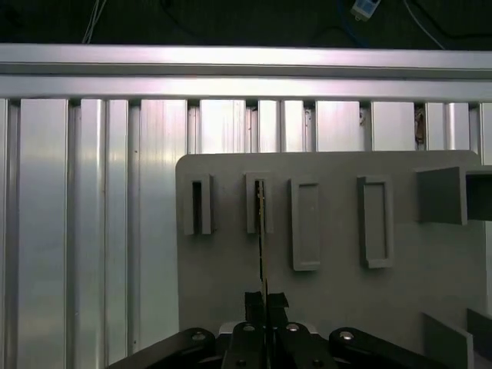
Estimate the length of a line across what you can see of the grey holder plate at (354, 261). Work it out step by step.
True size ≈ 20.8 cm
Opposite edges: (177, 253), (484, 251)
Size in the image = √((484 − 177)² + (253 − 251)²) = 307 px
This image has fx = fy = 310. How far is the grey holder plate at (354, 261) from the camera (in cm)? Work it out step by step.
Distance = focal length × true size ÷ size in the image = 310 × 20.8 ÷ 307 = 21.0 cm
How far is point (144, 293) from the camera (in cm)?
20.2
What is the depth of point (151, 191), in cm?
20.5
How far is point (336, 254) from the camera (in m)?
0.20
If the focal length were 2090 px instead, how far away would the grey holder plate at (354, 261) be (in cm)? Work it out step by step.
Distance = focal length × true size ÷ size in the image = 2090 × 20.8 ÷ 307 = 141.6 cm
